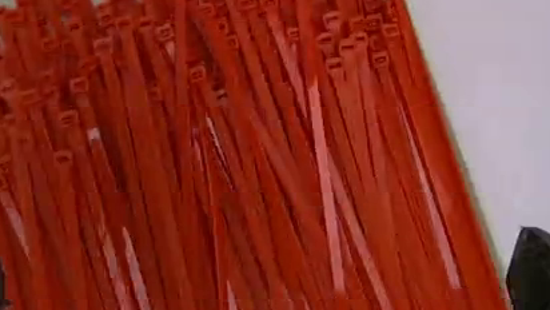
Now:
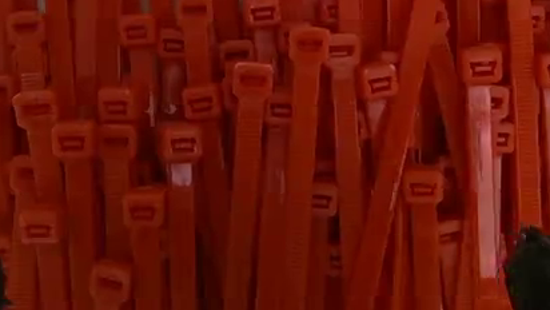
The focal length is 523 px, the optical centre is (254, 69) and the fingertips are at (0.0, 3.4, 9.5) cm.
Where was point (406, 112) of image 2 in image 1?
[182, 43]
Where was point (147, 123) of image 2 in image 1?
[64, 84]
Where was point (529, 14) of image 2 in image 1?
out of view
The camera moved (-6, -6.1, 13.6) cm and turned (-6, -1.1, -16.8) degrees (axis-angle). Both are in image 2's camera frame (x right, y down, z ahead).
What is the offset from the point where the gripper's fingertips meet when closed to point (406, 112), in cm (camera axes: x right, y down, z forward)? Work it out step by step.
Same point in image 1: (182, 43)
Lens distortion: small
Without the rotation = (182, 43) rotated by (6, 1.1, 16.8) degrees = (210, -30)
Parallax in x = 210 - 406 = -196 px
Pixels from centre = 210 - 254 = -44 px
Depth = (focal length × move right - pixels from centre × move ahead) / parallax = (523 × (-6) - (-44) × 13.6) / (-196) = (-3138 - (-598.4)) / (-196) = -2539.6 / (-196) = 13.0 cm
Right of the camera = (x - centre x) × depth / focal length = (406 - 254) × 13.0 / 523 = 3.8 cm
Down from the camera = (y - centre y) × depth / focal length = (112 - 69) × 13.0 / 523 = 1.1 cm
Offset = (right, down, depth) - fingertips = (3.8, 1.1, 13.0) - (0.0, 3.4, 9.5) = (3.8, -2.3, 3.5) cm
If I closed now, would that point be between the fingertips? no
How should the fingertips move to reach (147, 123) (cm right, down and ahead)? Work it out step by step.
Same point in image 1: (64, 84)
Lens distortion: small
Without the rotation = (64, 84) rotated by (6, 1.1, 16.8) degrees = (85, -24)
Parallax in y = -24 - 123 = -147 px
Pixels from centre = -24 - 69 = -93 px
Depth = (focal length × move down - pixels from centre × move ahead) / parallax = (523 × (-6.1) - (-93) × 13.6) / (-147) = (-3190.3 - (-1264.8)) / (-147) = -1925.5 / (-147) = 13.1 cm
Right of the camera = (x - centre x) × depth / focal length = (147 - 254) × 13.1 / 523 = -2.7 cm
Down from the camera = (y - centre y) × depth / focal length = (123 - 69) × 13.1 / 523 = 1.4 cm
Offset = (right, down, depth) - fingertips = (-2.7, 1.4, 13.1) - (0.0, 3.4, 9.5) = (-2.7, -2.0, 3.6) cm
If I closed now, would that point be between the fingertips? no
